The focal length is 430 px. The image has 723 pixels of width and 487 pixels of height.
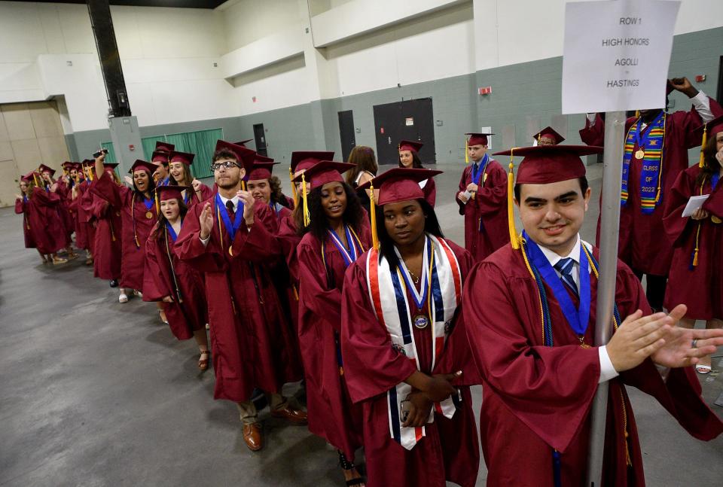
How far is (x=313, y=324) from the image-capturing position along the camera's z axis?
8.04 ft

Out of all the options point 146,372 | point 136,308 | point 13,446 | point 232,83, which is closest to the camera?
point 13,446

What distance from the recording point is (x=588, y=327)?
4.40 feet

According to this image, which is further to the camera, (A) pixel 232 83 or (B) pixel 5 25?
(A) pixel 232 83

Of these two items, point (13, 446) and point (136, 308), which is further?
point (136, 308)

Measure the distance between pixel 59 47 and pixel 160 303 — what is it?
57.6 feet

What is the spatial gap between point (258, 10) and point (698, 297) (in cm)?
2004

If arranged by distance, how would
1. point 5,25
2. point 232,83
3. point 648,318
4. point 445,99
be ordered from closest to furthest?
point 648,318, point 445,99, point 5,25, point 232,83

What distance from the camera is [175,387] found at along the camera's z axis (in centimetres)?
382

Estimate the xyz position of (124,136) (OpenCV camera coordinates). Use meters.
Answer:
(-5.72, -2.58, 10.38)

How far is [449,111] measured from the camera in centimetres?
1305

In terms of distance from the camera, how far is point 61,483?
2801mm

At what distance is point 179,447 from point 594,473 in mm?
2705

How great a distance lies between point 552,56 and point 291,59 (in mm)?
11260

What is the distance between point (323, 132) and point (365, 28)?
421 centimetres

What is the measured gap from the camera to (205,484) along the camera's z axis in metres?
2.63

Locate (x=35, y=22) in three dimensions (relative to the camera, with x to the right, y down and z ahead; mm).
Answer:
(-12582, -8504, 16562)

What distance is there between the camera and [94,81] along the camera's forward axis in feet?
56.7

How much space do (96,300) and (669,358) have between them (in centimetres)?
713

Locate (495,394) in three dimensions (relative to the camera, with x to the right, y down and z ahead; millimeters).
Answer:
(462, 521, 1486)

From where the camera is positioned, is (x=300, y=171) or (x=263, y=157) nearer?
(x=300, y=171)

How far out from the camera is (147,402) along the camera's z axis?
11.9 ft

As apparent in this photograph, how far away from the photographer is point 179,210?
3.90 m
